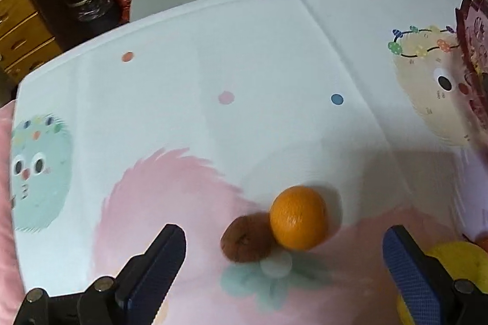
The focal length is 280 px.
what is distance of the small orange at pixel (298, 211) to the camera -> Approximately 15.2 cm
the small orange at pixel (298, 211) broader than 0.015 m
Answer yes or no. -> Yes
